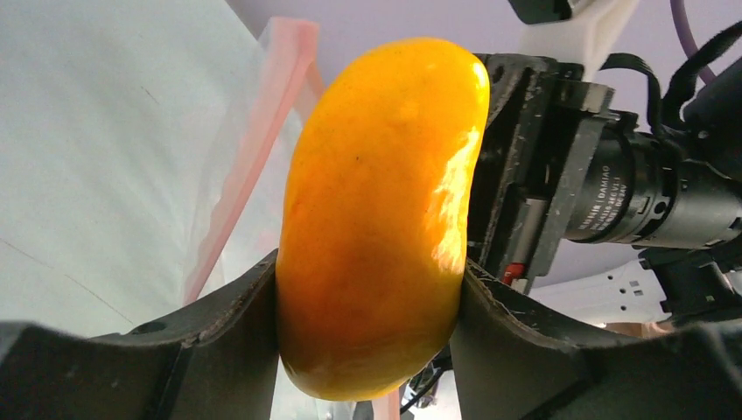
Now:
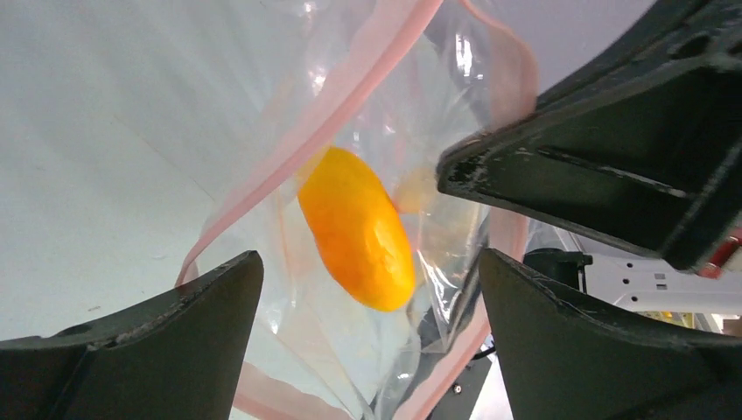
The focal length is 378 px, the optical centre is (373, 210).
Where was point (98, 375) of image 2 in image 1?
on the gripper
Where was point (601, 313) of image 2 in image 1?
on the gripper
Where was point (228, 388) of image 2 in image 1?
on the gripper
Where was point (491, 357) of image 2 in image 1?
[412, 409]
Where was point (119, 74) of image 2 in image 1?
out of view
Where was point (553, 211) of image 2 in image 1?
moved
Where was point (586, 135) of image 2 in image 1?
moved
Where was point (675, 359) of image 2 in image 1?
on the gripper
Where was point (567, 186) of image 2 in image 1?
moved
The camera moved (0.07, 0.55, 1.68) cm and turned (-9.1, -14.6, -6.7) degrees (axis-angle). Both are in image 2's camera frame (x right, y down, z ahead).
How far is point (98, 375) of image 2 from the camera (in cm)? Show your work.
In image 1: it moves with the camera, so can't triangulate
Estimated depth: about 6.1 cm
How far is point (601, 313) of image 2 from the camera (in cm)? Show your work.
In image 1: it moves with the camera, so can't triangulate
Estimated depth: about 8.2 cm
